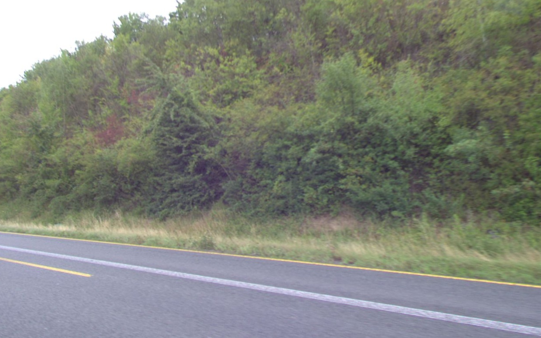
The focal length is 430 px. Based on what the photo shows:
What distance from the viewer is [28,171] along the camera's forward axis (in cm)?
2674

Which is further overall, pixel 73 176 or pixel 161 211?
pixel 73 176

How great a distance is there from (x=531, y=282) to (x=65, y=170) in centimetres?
2285

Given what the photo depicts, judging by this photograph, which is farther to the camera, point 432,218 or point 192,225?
point 192,225

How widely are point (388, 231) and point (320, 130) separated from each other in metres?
3.83

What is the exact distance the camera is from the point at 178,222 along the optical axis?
1657 centimetres

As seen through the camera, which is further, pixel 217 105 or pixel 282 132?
pixel 217 105

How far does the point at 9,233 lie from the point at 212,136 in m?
11.2

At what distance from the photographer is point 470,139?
10.6 m

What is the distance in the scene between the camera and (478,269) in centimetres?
828

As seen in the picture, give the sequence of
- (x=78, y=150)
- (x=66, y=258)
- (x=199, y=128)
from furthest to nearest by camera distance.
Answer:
(x=78, y=150), (x=199, y=128), (x=66, y=258)

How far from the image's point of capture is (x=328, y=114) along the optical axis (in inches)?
546

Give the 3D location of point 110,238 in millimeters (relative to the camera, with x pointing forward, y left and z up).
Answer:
(15056, 5756, -2395)

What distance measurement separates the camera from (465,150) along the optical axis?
1163 centimetres

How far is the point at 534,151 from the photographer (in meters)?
10.6

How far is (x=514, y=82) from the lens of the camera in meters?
11.6

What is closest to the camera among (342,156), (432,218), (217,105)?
(432,218)

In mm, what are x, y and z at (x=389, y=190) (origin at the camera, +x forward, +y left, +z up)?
(12397, -3254, -601)

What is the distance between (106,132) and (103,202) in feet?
20.7

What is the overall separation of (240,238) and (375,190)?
181 inches

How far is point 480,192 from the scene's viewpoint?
1157cm

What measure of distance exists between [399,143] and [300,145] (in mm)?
3178

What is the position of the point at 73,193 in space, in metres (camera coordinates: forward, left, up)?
(21.84, 10.30, -1.24)
